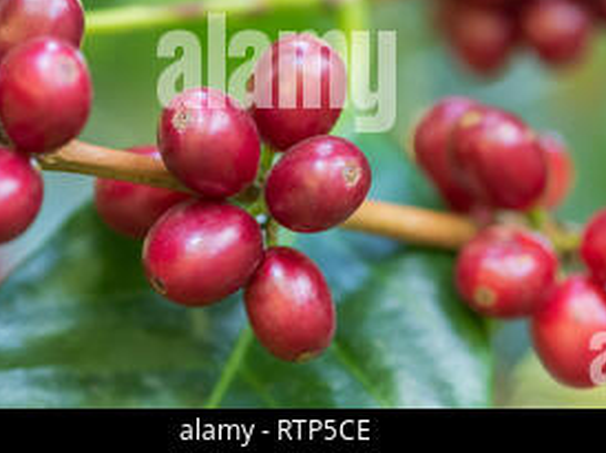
<question>Quick check: width of the cluster of coffee cherries @ (x=239, y=173) (cm)?</question>
<answer>Roughly 3.2 centimetres.</answer>
<question>For this image, determine the depth of the coffee cherry @ (x=202, y=250). [cm]</question>
<answer>Roughly 20.5 centimetres.</answer>
<question>How wide must the gripper open to fit around the coffee cherry @ (x=202, y=250) (cm)?</question>
<answer>Roughly 1.3 centimetres.</answer>
<question>i need the depth for the cluster of coffee cherries @ (x=239, y=173)
[cm]</question>
<answer>Roughly 20.8 centimetres.</answer>
